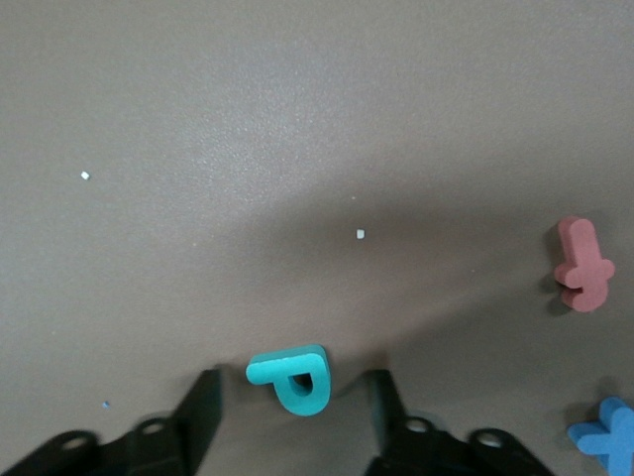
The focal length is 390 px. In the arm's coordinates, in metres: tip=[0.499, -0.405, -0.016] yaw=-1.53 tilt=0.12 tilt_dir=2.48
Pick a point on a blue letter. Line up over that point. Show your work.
Blue letter: pixel (606, 439)
Going straight down, the gripper lands at: (295, 387)
Gap right in the image ≈ 0.119 m
Gap up in the image ≈ -0.010 m
Image right, in the arm's axes = (cos(yaw), sin(yaw)) = (cos(-1.53), sin(-1.53)) = (0.041, -0.999)
Image up, in the arm's axes = (-sin(yaw), cos(yaw)) = (0.999, 0.041)
Move = gap right × image right + gap up × image up = 0.119 × (0.041, -0.999) + (-0.010) × (0.999, 0.041) = (-0.005, -0.119) m
Target = tip + move = (0.499, -0.405) + (-0.005, -0.119) = (0.494, -0.524) m
Distance to move = √((-0.005)² + (-0.119)²) = 0.119 m
Lined up already (within 0.02 m)? 0.119 ≥ 0.02, so no
